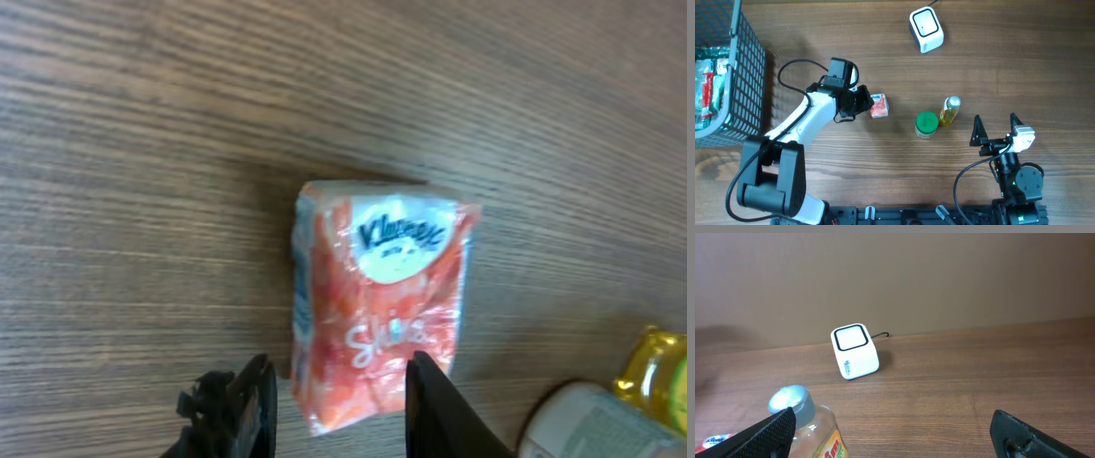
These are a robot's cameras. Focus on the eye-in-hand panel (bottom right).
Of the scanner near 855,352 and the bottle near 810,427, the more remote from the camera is the scanner.
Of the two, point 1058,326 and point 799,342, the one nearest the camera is point 1058,326.
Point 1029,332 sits 52 cm from the camera.
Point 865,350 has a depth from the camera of 46 cm.
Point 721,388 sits 51 cm from the camera.
